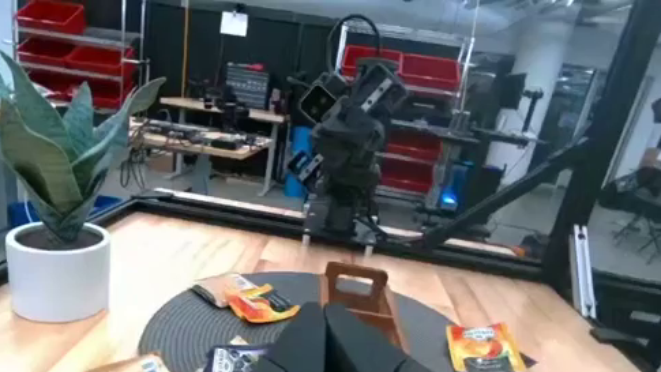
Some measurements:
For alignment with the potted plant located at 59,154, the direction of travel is left.
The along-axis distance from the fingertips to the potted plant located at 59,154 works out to 27 cm.
